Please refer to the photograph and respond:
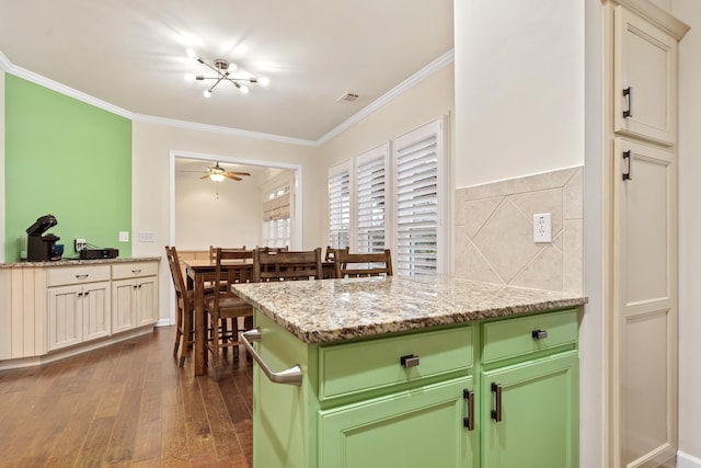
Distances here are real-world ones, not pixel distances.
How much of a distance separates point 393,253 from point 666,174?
235 cm

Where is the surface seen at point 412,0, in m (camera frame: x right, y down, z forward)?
(0.40, -1.52, 2.29)

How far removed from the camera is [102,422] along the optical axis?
2.03m

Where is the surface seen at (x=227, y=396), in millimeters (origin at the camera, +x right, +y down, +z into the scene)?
(-835, 1098, 2379)

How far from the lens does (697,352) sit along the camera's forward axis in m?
1.44

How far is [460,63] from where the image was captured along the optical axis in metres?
1.79

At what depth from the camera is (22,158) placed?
323 centimetres

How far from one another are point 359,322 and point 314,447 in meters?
0.30

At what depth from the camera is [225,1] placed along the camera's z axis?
2.27 metres

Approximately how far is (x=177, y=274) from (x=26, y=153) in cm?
189

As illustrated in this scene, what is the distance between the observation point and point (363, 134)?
420 centimetres

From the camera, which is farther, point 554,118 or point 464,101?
point 464,101

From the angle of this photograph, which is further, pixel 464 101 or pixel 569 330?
pixel 464 101

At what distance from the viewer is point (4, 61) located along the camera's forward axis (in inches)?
118

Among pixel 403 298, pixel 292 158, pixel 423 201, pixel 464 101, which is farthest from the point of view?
pixel 292 158

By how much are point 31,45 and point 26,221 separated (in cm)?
153

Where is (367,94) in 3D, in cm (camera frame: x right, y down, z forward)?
(18, -148, 373)

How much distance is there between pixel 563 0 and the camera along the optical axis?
131 cm

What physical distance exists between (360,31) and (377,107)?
1.33m

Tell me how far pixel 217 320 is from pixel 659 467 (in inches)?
103

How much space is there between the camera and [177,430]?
194 cm

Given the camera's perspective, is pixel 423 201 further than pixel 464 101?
Yes

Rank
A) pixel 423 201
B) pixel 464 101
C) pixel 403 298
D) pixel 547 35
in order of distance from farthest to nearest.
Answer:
pixel 423 201 > pixel 464 101 > pixel 547 35 > pixel 403 298
